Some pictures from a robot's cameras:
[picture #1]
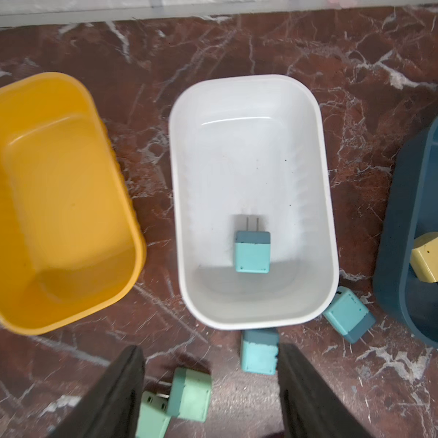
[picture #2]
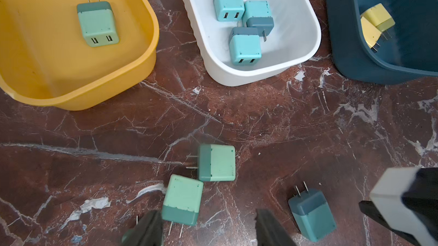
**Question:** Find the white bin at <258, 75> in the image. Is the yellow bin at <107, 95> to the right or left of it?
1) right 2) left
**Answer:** 2

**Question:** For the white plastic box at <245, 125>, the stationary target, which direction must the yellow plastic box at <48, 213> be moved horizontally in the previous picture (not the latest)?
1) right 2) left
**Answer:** 1

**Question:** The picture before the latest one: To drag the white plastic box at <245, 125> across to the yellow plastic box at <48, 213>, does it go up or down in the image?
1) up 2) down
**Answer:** 2

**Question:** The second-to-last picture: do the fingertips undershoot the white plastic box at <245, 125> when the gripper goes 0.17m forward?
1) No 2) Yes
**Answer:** 2

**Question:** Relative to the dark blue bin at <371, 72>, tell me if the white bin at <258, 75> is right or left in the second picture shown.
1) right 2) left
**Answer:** 2

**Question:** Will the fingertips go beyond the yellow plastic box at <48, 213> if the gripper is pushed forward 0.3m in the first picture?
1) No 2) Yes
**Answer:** 2

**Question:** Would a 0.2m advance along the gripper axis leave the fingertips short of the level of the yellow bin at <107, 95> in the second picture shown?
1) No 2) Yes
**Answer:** 1

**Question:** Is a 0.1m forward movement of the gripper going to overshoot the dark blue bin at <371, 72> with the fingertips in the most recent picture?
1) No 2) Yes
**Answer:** 1

